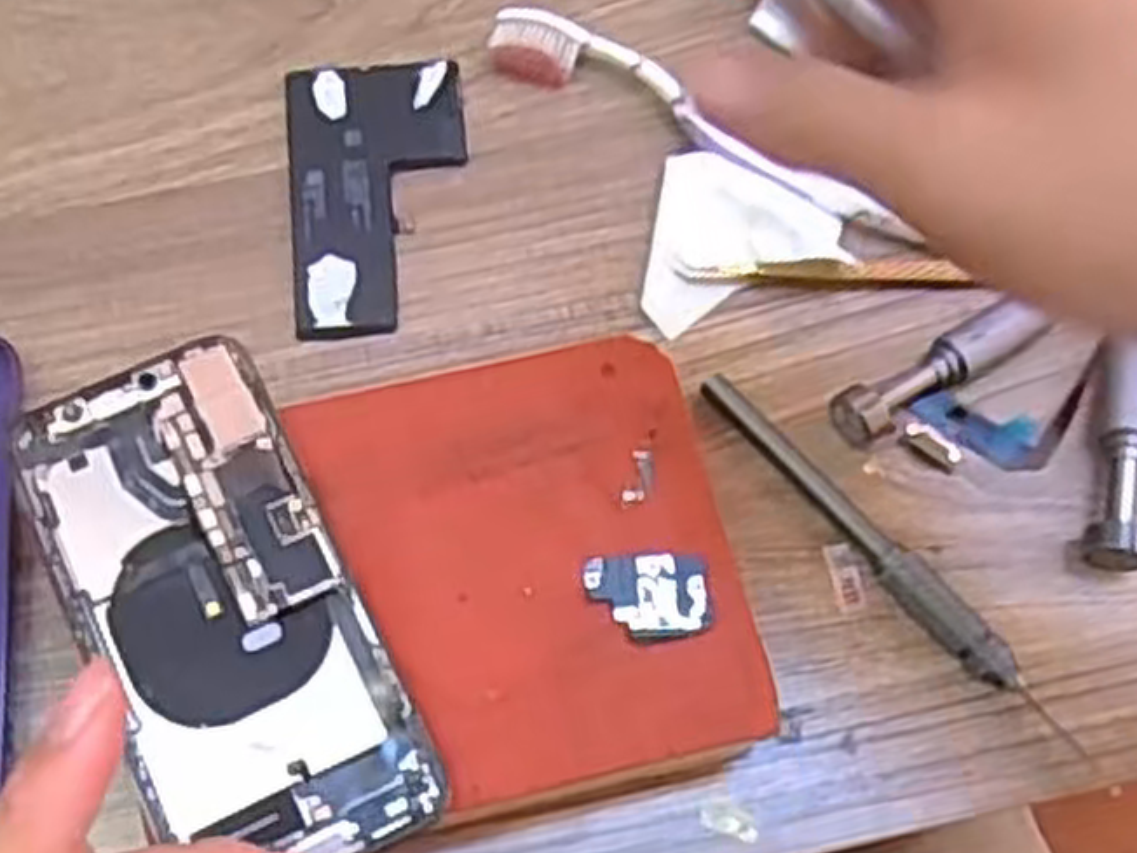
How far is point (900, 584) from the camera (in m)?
0.382
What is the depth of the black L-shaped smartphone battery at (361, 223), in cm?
43.1
